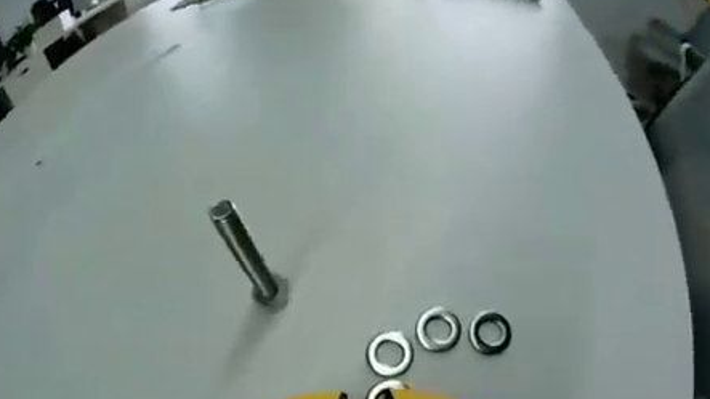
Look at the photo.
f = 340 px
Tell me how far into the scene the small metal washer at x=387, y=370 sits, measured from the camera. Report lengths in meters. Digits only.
0.128
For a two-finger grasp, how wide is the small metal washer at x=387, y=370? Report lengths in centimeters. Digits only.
1.8
